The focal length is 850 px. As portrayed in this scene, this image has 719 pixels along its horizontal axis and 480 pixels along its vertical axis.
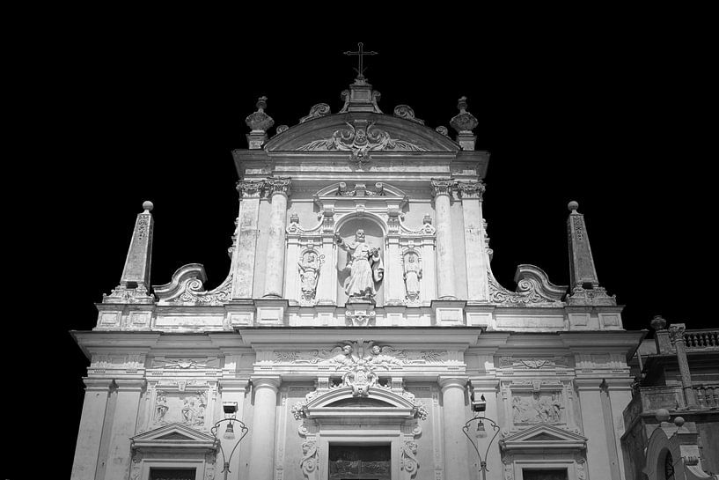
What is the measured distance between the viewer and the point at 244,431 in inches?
663

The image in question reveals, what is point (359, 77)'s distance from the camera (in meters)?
22.4

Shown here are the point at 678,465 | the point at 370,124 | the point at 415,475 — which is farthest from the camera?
the point at 370,124

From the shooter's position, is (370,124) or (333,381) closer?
(333,381)

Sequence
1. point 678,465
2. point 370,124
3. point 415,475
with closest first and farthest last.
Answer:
point 678,465 → point 415,475 → point 370,124

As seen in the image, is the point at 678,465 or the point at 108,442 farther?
the point at 108,442

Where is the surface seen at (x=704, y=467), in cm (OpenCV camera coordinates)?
(578, 380, 1425)

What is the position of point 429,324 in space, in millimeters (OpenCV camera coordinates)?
(1475, 1793, 18047)

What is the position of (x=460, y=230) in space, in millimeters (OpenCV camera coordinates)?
(2318, -222, 19484)

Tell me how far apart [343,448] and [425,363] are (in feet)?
7.86

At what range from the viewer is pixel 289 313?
18.2m

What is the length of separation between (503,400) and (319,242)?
5.44 metres

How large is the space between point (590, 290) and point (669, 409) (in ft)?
13.6

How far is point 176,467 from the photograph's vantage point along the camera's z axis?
16.5m

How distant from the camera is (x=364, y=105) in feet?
70.8

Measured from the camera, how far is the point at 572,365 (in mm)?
17688

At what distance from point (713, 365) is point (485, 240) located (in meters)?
5.53

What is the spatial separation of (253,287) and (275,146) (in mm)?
3784

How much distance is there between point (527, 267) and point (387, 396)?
4.43 m

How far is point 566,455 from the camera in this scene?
54.4 feet

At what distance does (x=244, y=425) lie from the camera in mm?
16844

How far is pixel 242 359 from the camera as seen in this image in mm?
17703

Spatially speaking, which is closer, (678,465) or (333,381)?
(678,465)
